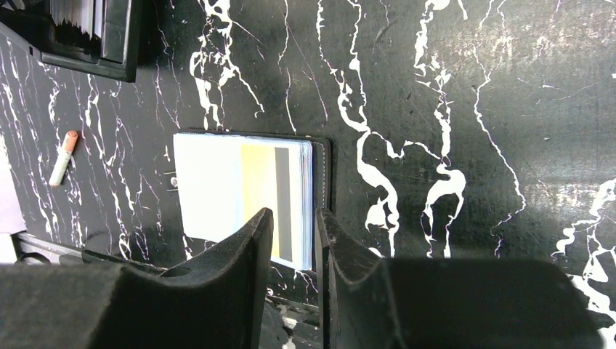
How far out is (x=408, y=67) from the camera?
0.18m

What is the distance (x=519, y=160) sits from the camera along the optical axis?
15.9 centimetres

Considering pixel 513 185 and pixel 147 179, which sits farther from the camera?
pixel 147 179

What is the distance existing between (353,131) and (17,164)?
0.66 meters

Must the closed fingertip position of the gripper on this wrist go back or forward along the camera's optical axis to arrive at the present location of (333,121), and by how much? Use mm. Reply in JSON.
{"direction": "forward", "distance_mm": 61}

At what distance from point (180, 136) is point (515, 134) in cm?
24.3

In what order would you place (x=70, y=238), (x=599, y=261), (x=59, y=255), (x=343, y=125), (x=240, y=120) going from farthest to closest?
(x=59, y=255) > (x=70, y=238) > (x=240, y=120) > (x=343, y=125) > (x=599, y=261)

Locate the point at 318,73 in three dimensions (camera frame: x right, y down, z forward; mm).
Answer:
(7, -69, 209)

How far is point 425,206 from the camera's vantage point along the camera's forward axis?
0.618 feet

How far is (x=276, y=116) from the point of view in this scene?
234mm

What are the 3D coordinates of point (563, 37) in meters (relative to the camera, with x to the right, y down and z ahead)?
(0.115, -0.063, 0.141)

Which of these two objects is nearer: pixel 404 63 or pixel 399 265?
pixel 399 265

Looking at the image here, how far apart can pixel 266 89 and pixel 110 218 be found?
12.30 inches

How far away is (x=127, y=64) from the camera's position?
0.26 metres

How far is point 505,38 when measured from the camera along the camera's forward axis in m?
0.15

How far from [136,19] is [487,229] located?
301mm

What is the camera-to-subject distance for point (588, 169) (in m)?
0.14

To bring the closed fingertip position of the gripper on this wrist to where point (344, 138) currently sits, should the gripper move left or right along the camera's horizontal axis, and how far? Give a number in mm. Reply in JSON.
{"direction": "right", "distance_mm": 32}

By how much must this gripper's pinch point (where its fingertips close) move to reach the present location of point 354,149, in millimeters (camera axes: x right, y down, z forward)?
(38, -36, 57)

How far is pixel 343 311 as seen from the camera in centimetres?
6.1

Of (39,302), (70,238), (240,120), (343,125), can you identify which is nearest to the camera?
(39,302)

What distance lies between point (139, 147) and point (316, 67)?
0.770 feet

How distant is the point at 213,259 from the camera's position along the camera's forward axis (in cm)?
8.7

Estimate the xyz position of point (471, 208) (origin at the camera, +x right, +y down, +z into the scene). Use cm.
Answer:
(9.1, 1.7, 17.5)

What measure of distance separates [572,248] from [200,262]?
17.4 cm

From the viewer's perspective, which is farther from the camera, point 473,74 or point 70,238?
point 70,238

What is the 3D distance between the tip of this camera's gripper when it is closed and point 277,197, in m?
0.08
